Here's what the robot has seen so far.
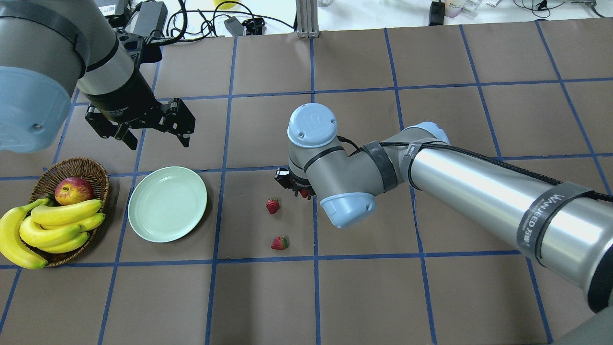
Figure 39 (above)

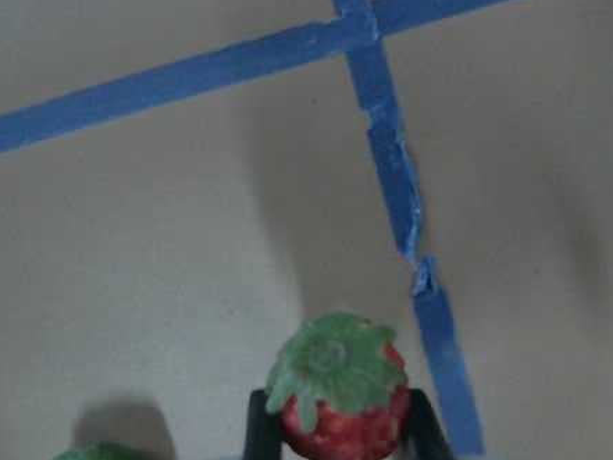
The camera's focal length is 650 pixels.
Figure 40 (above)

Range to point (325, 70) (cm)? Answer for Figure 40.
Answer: 16.7 cm.
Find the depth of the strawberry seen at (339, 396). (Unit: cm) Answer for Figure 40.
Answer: 13.2 cm.
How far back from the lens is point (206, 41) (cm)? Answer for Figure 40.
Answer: 16.8 cm.
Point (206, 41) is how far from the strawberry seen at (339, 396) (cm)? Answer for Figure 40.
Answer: 9.7 cm.
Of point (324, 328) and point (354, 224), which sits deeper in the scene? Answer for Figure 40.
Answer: Point (354, 224).
